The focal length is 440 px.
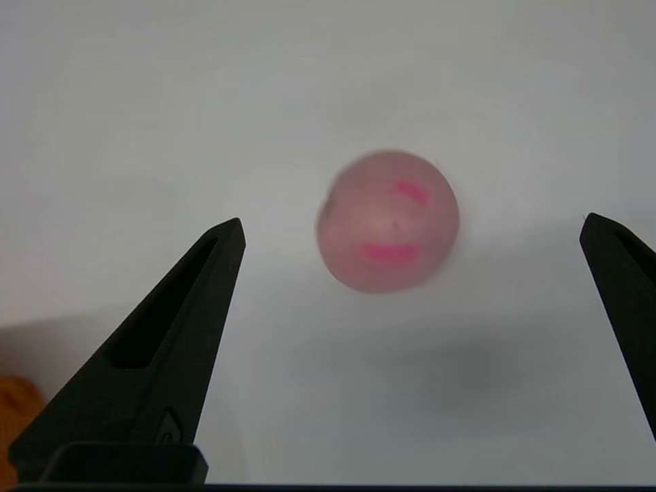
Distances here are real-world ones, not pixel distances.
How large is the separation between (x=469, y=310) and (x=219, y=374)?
14.2 centimetres

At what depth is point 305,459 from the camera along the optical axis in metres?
0.24

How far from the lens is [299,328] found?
0.24 meters

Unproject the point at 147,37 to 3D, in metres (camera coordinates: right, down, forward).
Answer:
(-0.102, -0.119, 0.262)

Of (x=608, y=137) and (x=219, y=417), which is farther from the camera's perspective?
(x=219, y=417)

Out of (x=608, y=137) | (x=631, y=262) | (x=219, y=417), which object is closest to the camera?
(x=631, y=262)

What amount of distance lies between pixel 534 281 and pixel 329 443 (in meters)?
0.14

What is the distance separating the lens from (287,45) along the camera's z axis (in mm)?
248

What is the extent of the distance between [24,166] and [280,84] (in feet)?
0.52

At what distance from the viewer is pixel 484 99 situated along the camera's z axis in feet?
0.75

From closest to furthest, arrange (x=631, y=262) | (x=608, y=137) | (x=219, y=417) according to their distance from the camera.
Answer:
(x=631, y=262)
(x=608, y=137)
(x=219, y=417)

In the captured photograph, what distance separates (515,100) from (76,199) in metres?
0.25

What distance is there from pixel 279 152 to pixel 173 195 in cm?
6.5

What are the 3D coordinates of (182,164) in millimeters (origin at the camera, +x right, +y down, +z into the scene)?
(-81, -46, 257)

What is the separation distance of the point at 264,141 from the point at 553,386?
204 mm

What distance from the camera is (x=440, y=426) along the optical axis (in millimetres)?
229

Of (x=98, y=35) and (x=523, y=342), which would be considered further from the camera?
(x=98, y=35)

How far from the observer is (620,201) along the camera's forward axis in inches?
8.44

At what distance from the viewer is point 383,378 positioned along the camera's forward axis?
0.23 m

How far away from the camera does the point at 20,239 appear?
10.81 inches

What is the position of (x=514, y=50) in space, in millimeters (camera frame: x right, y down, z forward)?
(99, -104, 225)

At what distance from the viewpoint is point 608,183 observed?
0.22 m

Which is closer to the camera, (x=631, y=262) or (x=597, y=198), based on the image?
(x=631, y=262)
